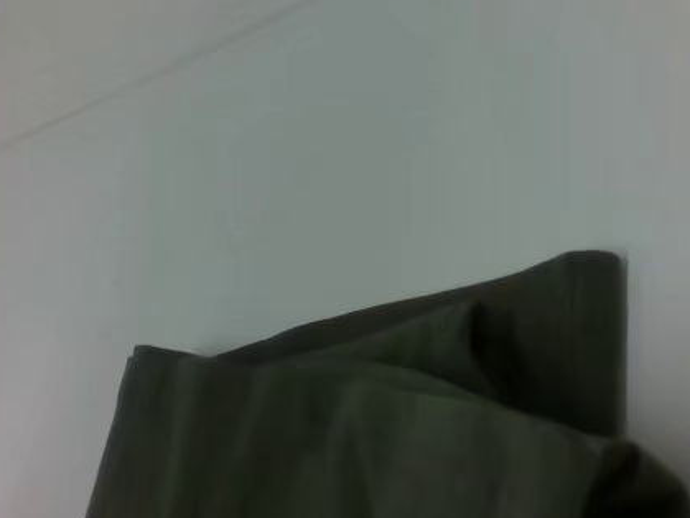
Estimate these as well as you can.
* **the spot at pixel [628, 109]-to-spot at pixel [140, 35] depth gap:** 0.342 metres
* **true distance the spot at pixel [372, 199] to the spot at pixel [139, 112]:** 0.262 metres
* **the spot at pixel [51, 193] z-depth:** 0.670 metres
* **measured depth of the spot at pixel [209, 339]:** 0.451 metres
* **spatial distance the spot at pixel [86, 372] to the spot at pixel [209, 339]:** 0.107 metres
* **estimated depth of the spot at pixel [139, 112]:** 0.622 metres
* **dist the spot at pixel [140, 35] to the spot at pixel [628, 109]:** 0.426 metres
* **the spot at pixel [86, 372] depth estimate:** 0.524 metres
